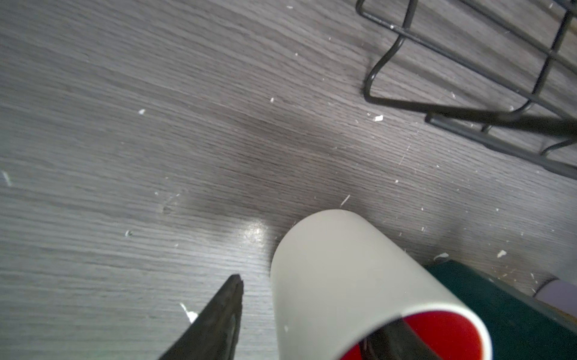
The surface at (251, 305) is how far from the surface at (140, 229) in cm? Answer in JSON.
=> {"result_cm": 8.8}
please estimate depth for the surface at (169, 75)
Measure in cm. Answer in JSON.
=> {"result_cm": 10.3}
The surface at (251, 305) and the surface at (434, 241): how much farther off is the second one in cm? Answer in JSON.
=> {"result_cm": 2.6}
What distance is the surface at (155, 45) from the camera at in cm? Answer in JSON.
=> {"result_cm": 9.9}
